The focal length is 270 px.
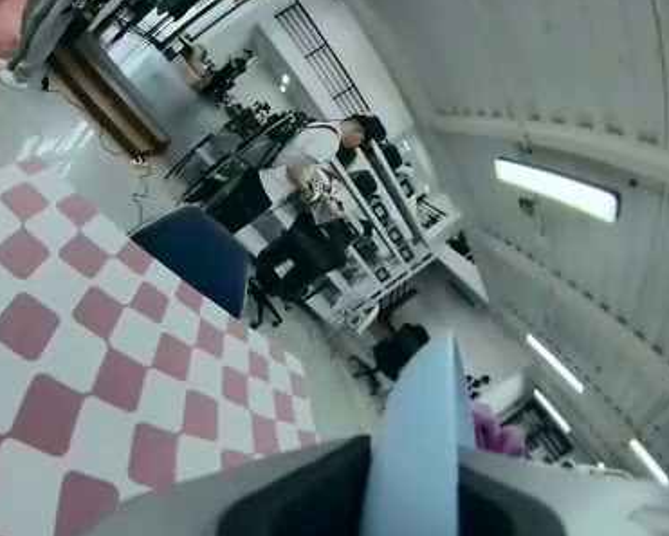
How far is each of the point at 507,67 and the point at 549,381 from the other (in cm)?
512.3

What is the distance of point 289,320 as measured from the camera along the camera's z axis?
116.15 inches

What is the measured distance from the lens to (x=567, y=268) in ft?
8.33

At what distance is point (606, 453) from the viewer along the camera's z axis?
2.58 metres

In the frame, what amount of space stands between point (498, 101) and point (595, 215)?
1433mm

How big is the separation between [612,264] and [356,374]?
10.660ft

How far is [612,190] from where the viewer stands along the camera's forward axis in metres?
1.18

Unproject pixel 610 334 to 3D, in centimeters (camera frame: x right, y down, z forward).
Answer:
(307.6, 65.7, 207.8)

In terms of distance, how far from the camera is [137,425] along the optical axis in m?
0.29

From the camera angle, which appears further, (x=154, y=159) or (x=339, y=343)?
(x=339, y=343)

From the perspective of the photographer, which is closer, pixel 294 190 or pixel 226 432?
pixel 226 432

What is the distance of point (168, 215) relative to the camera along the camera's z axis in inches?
29.67

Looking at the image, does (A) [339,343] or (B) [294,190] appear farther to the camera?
(A) [339,343]

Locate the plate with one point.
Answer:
(413, 524)

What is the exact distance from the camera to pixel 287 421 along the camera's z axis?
1.806 ft

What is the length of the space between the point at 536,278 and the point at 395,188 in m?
2.27

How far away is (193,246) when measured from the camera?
0.82m

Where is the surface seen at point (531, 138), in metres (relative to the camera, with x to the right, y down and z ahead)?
(1.538, -1.114, 1.799)
